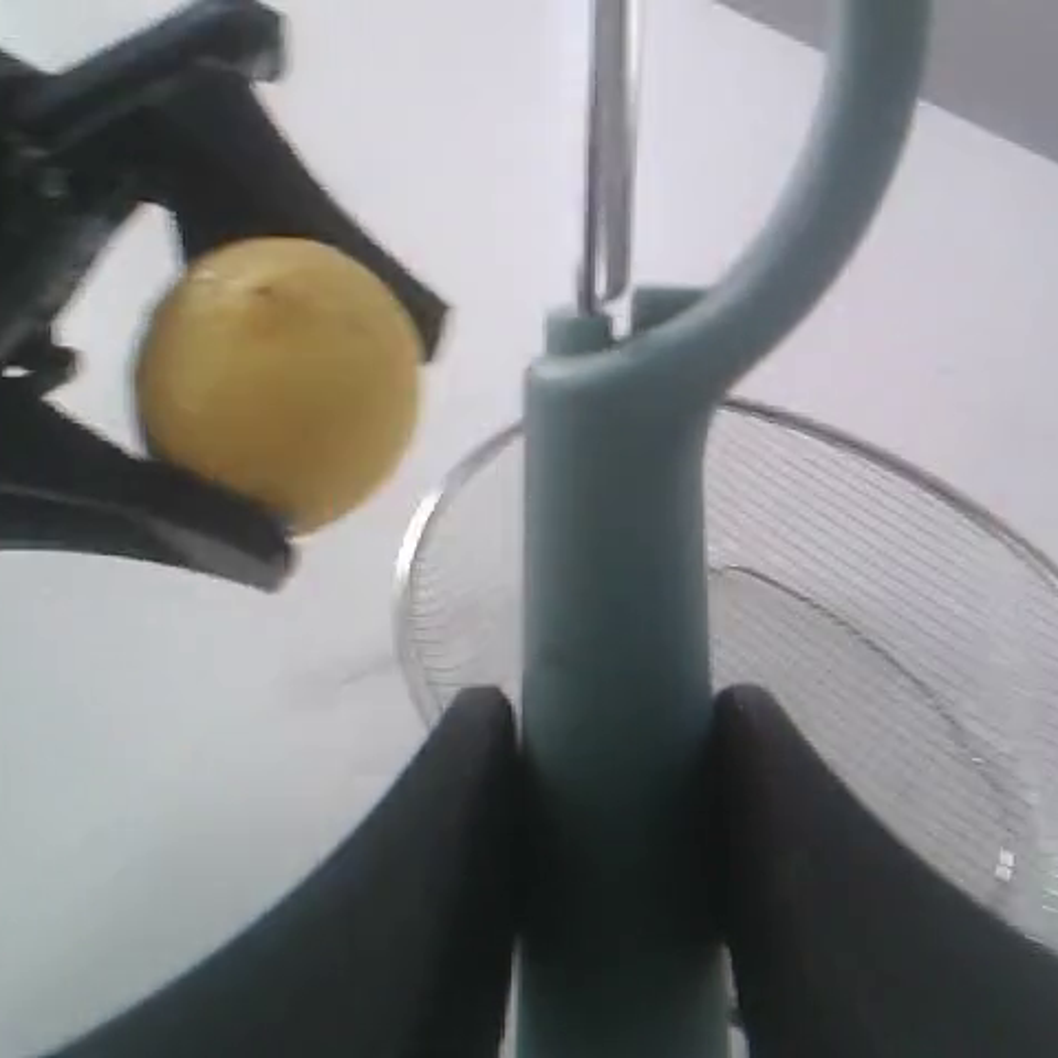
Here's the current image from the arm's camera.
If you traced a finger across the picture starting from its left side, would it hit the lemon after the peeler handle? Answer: no
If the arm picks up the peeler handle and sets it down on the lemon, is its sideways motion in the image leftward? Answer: yes
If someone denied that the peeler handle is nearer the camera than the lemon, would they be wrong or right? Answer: wrong
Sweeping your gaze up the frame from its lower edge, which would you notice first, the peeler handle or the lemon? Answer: the peeler handle
